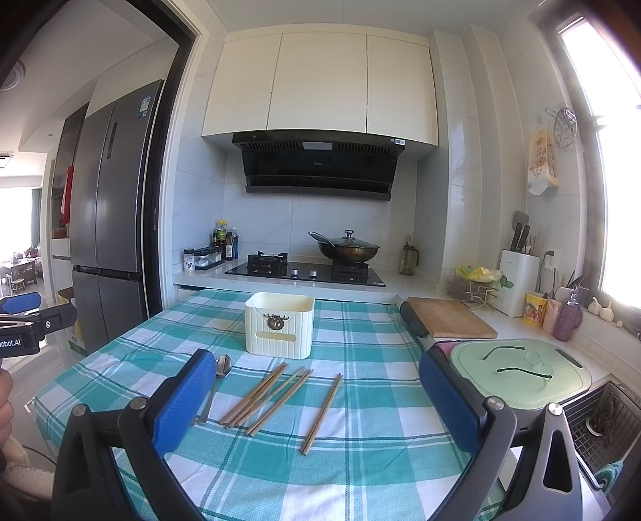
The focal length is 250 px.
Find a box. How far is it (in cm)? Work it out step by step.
Location: (279, 322)
Endpoints: (245, 322), (312, 328)
Span in pixels = sqrt((312 - 245)^2 + (328 - 322)^2) = 67 px
Real span ≈ 15.7 cm
Depth = focal length * real span / span in pixels = 250 * 15.7 / 67 = 58.6 cm
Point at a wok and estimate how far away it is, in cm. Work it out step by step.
Location: (348, 248)
Endpoints: (318, 246), (379, 246)
Span in pixels = 379 - 318 = 61 px
Real span ≈ 29.9 cm
Depth = focal length * real span / span in pixels = 250 * 29.9 / 61 = 122.5 cm
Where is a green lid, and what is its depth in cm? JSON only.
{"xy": [499, 368], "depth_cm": 37.6}
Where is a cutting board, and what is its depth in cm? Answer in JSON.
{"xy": [446, 319], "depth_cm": 64.7}
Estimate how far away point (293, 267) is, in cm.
135.5
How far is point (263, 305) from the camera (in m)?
0.65
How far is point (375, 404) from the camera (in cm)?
41.1
